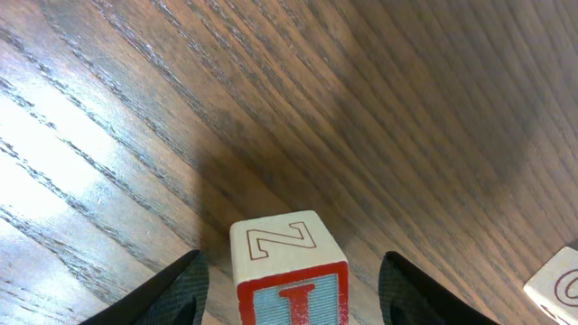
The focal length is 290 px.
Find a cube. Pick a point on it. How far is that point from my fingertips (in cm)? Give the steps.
Where the fingertips would meet: pixel (288, 266), depth ~ 9.5 cm
Cube: pixel (290, 261), depth ~ 7.7 cm
Forward = object depth - fingertip depth = 7.7 - 9.5 = -1.8 cm
Right of the fingertips ~ 0.1 cm
Down from the fingertips ~ -0.8 cm
Distance = sqrt(forward**2 + right**2 + down**2) = sqrt((-1.8)**2 + 0.1**2 + (-0.8)**2) = 2.0 cm
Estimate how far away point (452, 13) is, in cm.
9.7
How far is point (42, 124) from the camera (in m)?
0.079
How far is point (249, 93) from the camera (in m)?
0.089
